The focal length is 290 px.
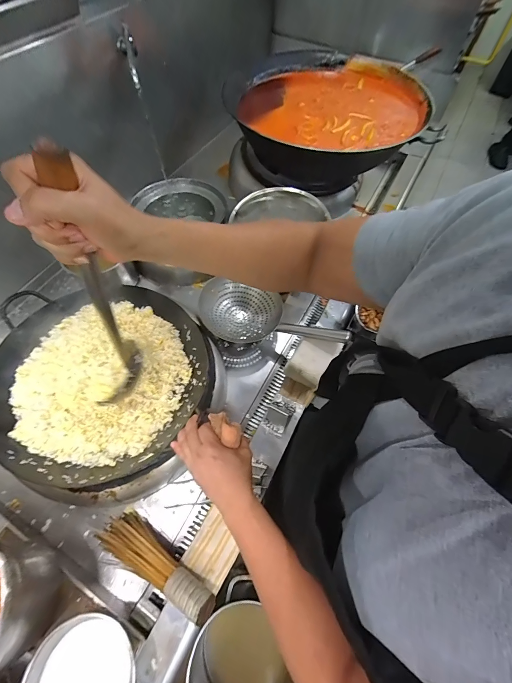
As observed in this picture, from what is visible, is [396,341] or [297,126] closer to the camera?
[396,341]

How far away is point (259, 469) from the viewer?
0.662 metres

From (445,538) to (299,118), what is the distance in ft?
3.828

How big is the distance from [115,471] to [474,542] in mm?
545

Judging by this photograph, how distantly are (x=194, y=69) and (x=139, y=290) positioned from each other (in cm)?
97.6

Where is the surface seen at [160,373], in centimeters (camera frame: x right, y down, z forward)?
(-22.0, 7.4, 68.2)

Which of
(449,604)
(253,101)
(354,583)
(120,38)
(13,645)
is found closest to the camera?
(449,604)

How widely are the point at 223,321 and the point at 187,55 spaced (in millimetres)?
1002

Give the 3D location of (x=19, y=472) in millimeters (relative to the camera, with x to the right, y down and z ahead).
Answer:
(-421, 232, 524)

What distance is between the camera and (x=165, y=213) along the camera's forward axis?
37.85 inches

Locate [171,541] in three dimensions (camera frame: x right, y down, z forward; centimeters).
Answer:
(-18.9, 44.4, 65.5)

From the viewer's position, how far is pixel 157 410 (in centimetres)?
64.5

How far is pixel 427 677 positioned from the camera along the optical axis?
0.161 m

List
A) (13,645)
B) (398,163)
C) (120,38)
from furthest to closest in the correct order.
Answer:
(398,163)
(120,38)
(13,645)

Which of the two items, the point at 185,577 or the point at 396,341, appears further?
the point at 185,577

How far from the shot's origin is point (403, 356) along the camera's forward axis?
23.7cm

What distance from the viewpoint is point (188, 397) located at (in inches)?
24.95

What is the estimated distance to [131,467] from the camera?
21.03 inches

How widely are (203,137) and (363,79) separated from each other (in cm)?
70.6

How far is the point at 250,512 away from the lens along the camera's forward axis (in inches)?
16.50

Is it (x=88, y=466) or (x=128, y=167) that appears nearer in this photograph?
(x=88, y=466)

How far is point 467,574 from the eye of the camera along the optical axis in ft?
0.513

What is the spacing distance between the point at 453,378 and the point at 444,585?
0.117m
